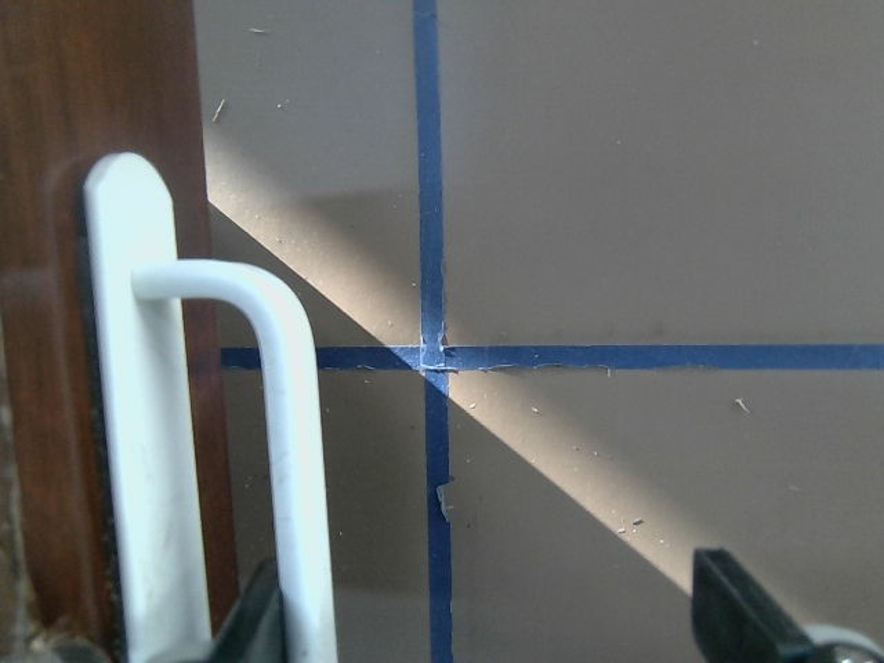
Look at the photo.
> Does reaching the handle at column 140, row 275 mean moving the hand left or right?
left
